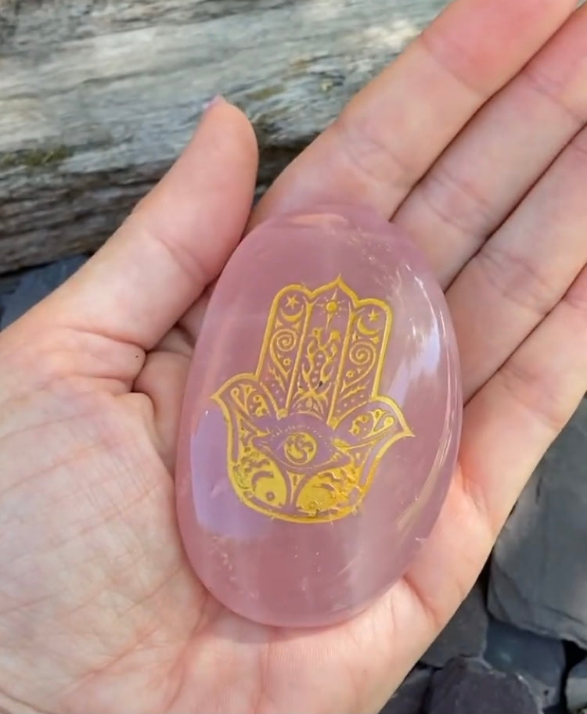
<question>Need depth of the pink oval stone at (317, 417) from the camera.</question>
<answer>Its depth is about 30.0 cm.</answer>
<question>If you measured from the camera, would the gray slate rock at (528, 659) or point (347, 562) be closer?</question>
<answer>Point (347, 562), it seems.</answer>
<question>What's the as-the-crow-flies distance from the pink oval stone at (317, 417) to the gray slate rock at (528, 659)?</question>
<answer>Straight line: 10.8 cm.</answer>
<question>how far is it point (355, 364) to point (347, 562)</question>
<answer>3.7 cm</answer>
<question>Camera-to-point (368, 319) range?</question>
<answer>30.3 cm from the camera.</answer>
